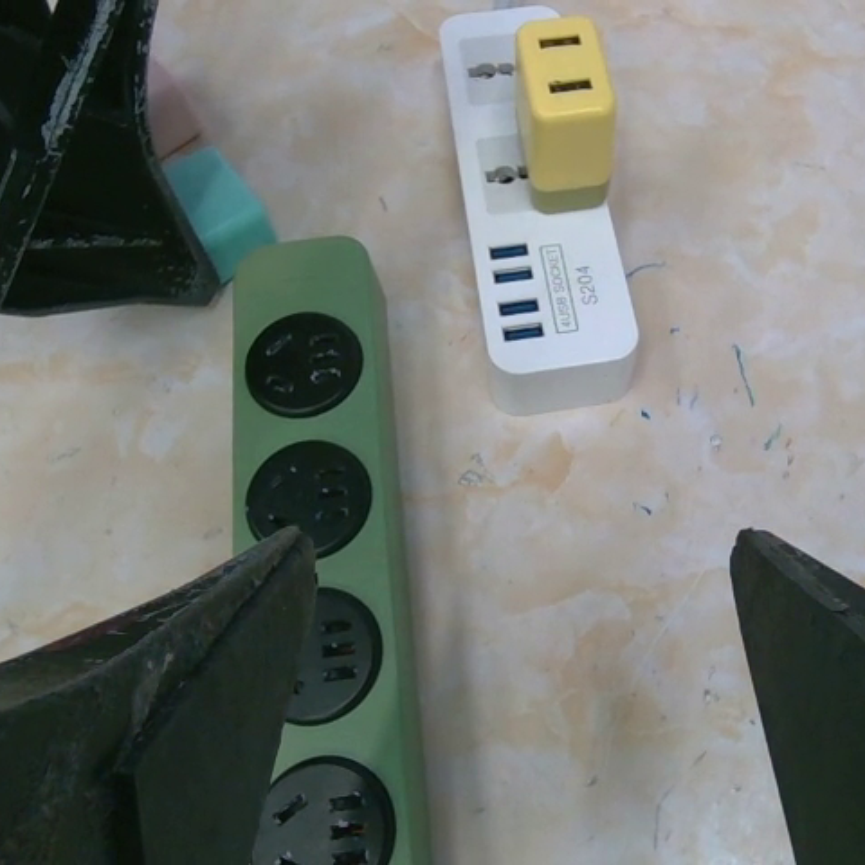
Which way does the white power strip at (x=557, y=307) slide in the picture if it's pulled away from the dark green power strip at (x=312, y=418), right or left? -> right
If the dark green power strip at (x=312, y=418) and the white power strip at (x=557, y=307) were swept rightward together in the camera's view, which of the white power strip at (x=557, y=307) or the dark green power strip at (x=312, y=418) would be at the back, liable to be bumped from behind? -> the dark green power strip
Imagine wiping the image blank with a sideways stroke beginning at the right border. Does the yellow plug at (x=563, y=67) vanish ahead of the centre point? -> yes
